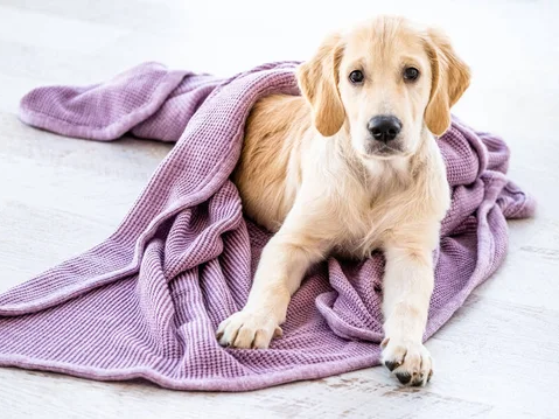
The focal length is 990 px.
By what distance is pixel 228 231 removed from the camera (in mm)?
2847

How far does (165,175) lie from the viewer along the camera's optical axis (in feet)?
9.87

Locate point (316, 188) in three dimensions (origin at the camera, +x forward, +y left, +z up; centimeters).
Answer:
(273, -10, 6)

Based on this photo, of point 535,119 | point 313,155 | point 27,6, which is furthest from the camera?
point 27,6

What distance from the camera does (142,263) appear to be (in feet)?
8.71

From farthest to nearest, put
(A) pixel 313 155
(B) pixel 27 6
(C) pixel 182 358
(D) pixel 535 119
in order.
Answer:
(B) pixel 27 6 → (D) pixel 535 119 → (A) pixel 313 155 → (C) pixel 182 358

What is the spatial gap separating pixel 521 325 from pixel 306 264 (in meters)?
0.59

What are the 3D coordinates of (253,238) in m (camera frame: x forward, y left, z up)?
(2.99, 0.08, -0.09)

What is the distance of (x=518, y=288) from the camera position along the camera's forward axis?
9.24 ft

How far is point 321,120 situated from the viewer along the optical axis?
260cm

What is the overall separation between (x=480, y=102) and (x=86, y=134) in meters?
1.69

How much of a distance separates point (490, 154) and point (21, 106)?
5.76ft

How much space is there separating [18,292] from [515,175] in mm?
1876

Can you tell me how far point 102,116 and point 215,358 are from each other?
5.48ft

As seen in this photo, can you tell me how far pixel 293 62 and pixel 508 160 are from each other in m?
0.83

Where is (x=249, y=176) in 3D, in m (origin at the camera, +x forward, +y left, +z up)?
(3.08, 0.09, 0.10)

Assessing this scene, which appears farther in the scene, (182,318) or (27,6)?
(27,6)

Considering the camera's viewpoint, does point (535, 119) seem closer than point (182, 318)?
No

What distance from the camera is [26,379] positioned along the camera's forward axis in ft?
7.26

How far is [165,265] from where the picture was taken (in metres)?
2.65

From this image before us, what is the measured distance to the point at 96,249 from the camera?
9.18 feet

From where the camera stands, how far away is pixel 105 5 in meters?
5.27

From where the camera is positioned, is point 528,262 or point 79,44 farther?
point 79,44
